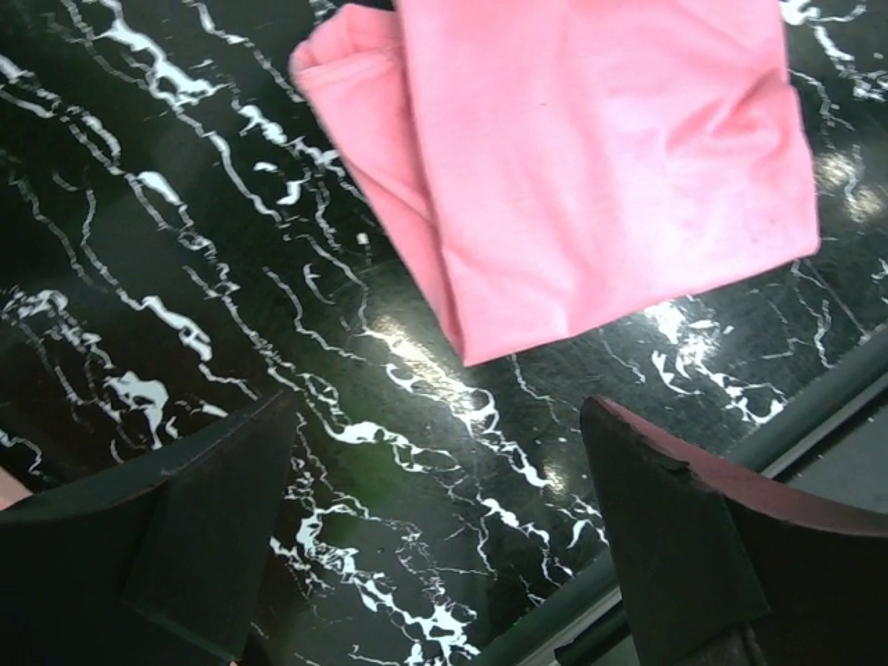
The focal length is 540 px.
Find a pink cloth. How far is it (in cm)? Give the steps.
Location: (572, 165)
Opposite edges: (368, 196), (787, 77)
Span in pixels = √((787 − 368)² + (196 − 77)²) = 436 px
Physical span ≈ 22.8 cm
Distance from the camera = focal length × physical span / span in pixels = 540 × 22.8 / 436 = 28.2 cm
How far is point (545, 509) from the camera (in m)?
0.356
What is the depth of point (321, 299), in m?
0.326
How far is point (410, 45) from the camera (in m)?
0.260
